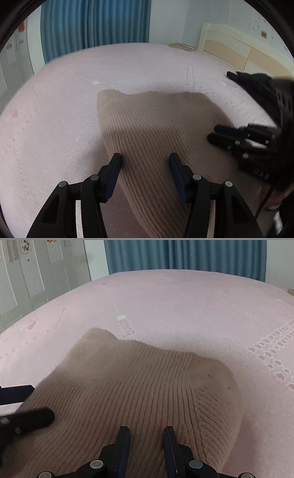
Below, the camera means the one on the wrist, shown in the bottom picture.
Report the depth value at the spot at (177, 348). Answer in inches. That's 10.7 in.
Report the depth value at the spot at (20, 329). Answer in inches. That's 21.1 in.
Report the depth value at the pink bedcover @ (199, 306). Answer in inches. That's 17.4 in.
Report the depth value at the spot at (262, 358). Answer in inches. That's 9.3 in.
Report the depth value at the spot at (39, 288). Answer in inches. That's 57.7 in.
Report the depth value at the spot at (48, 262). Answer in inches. That's 58.3 in.
